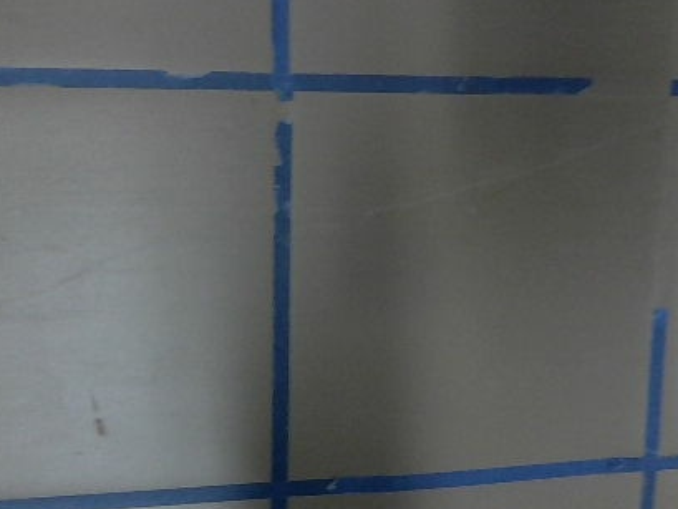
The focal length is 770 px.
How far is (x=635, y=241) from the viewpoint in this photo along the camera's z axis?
0.47 metres

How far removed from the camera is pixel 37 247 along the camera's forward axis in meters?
0.43

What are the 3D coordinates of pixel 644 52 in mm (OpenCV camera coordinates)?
(185, -123, 463)

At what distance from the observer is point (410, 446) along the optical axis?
18.44 inches

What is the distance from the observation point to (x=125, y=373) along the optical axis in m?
0.44

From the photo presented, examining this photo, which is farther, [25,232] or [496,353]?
[496,353]

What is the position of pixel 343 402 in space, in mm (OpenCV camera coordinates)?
(3, 89, 460)

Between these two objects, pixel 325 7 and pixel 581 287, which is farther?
pixel 581 287

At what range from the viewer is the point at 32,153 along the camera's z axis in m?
0.42

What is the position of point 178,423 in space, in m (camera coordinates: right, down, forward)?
(-0.093, 0.098, 0.448)

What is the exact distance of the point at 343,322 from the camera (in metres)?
0.46

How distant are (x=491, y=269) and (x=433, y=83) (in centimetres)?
11.6

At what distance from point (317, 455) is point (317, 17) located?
25.5 cm

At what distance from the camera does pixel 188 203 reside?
1.432 feet

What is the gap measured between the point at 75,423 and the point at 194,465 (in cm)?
7.2

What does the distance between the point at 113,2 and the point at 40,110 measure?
70 millimetres

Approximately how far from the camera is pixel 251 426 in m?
0.45

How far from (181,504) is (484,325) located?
0.21 meters

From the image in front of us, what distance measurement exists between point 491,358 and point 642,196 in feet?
0.45

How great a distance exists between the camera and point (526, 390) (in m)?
0.47
